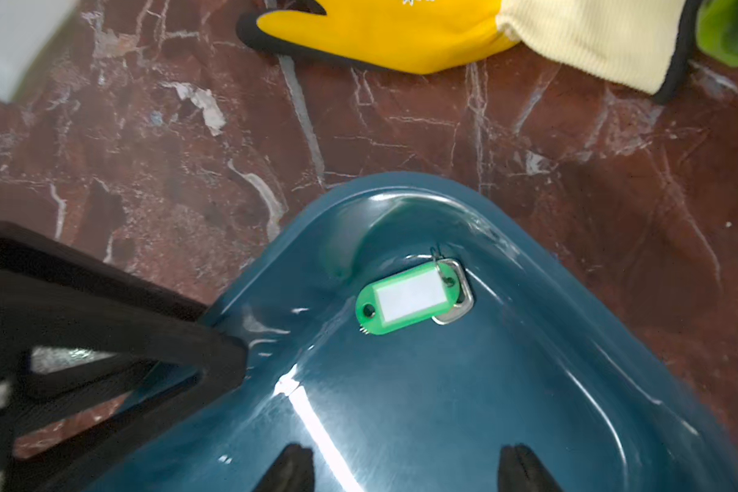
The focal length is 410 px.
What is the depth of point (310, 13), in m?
0.207
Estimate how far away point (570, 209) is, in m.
0.179
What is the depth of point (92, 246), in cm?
24.3
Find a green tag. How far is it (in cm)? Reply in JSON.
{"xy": [411, 297], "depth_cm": 18.2}
